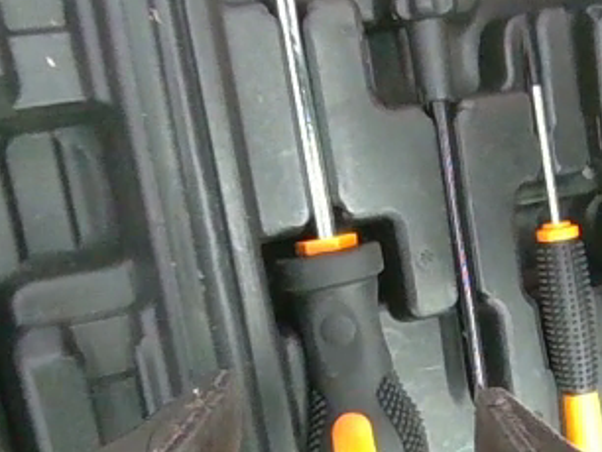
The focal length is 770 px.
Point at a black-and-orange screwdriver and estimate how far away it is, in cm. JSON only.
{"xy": [567, 299], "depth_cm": 20.9}
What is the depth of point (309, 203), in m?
0.183
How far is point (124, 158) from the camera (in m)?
0.164
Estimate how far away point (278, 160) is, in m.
0.177
